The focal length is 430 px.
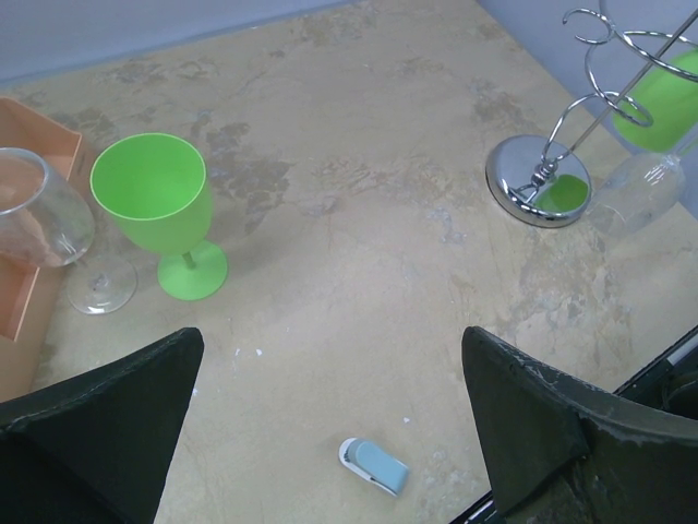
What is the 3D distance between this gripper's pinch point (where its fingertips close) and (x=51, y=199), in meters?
0.265

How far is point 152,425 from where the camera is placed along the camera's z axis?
111 mm

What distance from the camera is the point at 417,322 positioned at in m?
0.475

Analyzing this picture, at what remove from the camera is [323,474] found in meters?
0.395

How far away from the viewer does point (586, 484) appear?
0.235 feet

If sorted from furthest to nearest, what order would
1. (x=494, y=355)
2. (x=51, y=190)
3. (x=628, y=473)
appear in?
(x=51, y=190), (x=494, y=355), (x=628, y=473)

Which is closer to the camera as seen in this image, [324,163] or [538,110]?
[324,163]

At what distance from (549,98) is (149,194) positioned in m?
0.615

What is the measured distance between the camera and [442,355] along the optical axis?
1.517ft

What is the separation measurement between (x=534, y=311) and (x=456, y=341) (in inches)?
4.30

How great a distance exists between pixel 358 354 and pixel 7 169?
1.106ft

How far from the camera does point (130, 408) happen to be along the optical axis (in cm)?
10.0

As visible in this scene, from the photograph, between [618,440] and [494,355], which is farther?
[494,355]

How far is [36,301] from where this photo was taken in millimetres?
399

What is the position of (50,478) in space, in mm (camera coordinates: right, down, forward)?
(-54, 38, 74)

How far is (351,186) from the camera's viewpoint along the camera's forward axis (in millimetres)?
546

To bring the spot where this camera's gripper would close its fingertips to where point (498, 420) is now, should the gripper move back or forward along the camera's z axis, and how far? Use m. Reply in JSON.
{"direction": "back", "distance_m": 0.036}

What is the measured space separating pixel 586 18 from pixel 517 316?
1.711ft

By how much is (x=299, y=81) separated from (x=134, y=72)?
0.227 meters

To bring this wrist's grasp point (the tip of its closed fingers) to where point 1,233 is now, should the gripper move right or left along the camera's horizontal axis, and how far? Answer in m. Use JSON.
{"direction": "left", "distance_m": 0.235}

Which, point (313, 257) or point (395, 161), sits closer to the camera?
point (313, 257)

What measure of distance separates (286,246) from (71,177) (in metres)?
0.241

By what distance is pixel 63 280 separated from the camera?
44.0 cm

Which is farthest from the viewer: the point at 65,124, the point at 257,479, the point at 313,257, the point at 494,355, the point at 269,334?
the point at 65,124

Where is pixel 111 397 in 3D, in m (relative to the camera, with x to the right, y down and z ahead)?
(-0.053, 0.029, 0.092)

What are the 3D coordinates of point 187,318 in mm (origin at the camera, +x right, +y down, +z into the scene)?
(-175, 55, 442)

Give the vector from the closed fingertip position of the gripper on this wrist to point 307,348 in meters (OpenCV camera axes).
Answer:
(-0.042, 0.062, 0.297)
